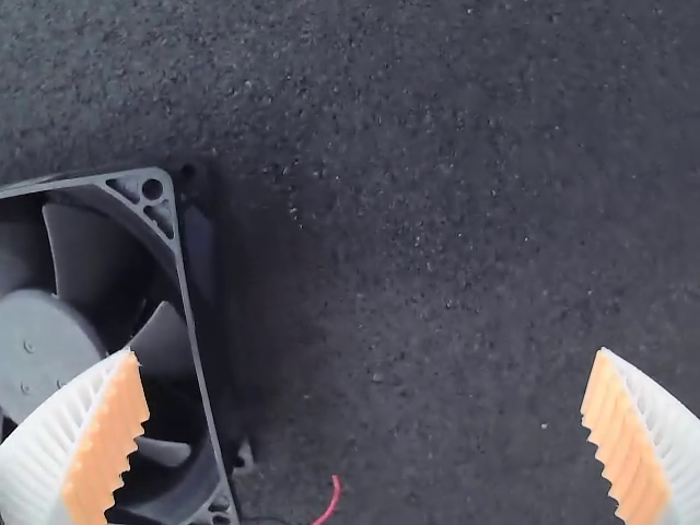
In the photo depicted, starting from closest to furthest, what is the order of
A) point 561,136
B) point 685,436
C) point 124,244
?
point 685,436, point 124,244, point 561,136

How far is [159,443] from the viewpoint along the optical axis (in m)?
0.14

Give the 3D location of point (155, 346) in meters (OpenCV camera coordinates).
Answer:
(-0.046, 0.016, 0.131)

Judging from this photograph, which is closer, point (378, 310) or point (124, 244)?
point (124, 244)

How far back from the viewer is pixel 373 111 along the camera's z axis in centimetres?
14.4

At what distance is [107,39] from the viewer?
0.451 ft

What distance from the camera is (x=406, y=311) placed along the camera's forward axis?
0.16 meters

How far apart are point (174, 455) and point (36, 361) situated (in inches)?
1.67

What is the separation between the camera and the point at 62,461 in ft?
0.29

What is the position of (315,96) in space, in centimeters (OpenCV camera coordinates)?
(-1.1, -4.4, 14.3)

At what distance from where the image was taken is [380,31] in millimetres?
139

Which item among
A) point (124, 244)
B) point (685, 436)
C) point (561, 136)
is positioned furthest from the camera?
point (561, 136)

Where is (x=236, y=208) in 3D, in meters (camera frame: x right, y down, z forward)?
(-0.031, -0.017, 0.149)

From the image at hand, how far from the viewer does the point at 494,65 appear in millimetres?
141

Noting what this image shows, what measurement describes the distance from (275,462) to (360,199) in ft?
0.26

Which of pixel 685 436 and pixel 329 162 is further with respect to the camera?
pixel 329 162

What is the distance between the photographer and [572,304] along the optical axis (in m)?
0.16

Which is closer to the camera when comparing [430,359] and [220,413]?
[220,413]

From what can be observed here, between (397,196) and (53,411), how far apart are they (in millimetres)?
97

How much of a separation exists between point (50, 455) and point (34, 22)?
121 millimetres

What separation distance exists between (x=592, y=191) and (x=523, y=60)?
39 millimetres

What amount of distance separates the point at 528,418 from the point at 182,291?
10.4 cm

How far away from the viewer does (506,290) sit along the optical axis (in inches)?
6.12
